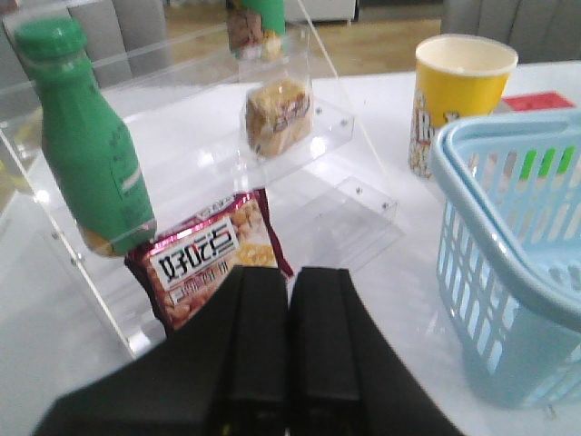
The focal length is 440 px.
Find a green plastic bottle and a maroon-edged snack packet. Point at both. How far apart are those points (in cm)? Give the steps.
Green plastic bottle: pixel (87, 144), depth ~ 33.2 cm
Maroon-edged snack packet: pixel (180, 267), depth ~ 38.6 cm
Offset across the image ~ 11.3 cm
Depth offset = 38.6 - 33.2 = 5.4 cm
Distance = sqrt(offset across the image**2 + depth offset**2) = sqrt(11.3**2 + 5.4**2) = 12.5 cm
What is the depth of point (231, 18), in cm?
48.6
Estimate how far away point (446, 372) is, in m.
0.417
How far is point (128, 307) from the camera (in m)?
0.486
